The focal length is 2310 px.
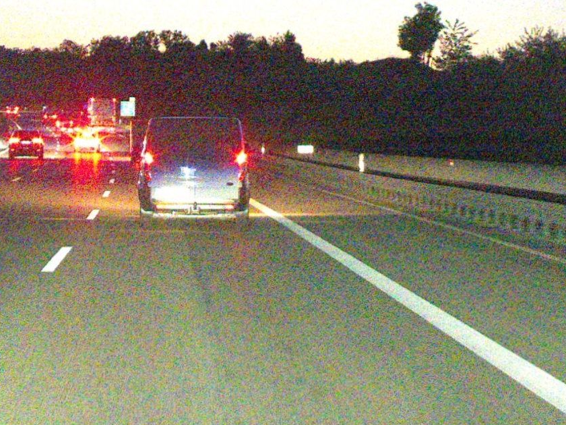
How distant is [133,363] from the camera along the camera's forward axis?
16.1 metres

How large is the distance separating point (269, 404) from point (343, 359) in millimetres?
2897

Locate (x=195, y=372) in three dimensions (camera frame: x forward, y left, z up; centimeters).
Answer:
(1564, 59, -108)

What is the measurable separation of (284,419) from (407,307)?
29.5 ft

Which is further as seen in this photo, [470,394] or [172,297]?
[172,297]

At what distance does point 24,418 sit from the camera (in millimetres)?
12818

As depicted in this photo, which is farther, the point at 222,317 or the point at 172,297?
the point at 172,297

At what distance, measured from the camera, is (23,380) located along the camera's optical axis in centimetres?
1481

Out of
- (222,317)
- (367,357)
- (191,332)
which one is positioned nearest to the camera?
(367,357)

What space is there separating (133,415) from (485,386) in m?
2.81

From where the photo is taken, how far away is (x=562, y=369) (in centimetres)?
1607

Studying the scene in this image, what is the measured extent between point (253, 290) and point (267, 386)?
9.37 meters

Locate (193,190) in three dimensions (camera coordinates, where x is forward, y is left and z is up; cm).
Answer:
(3894, 151, 37)

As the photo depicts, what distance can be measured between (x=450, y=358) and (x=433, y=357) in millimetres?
131

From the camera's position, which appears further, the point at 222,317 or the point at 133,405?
the point at 222,317

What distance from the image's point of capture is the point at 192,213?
39816mm

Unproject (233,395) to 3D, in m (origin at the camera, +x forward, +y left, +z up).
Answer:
(14.12, 0.30, -1.11)

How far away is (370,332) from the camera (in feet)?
61.6

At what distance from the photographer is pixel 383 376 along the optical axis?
1530cm

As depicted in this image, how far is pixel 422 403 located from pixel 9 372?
307 centimetres

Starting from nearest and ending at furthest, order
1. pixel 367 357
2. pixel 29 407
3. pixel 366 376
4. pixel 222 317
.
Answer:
pixel 29 407 < pixel 366 376 < pixel 367 357 < pixel 222 317

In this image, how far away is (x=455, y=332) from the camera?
62.6 feet

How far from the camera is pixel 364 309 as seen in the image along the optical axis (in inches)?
846
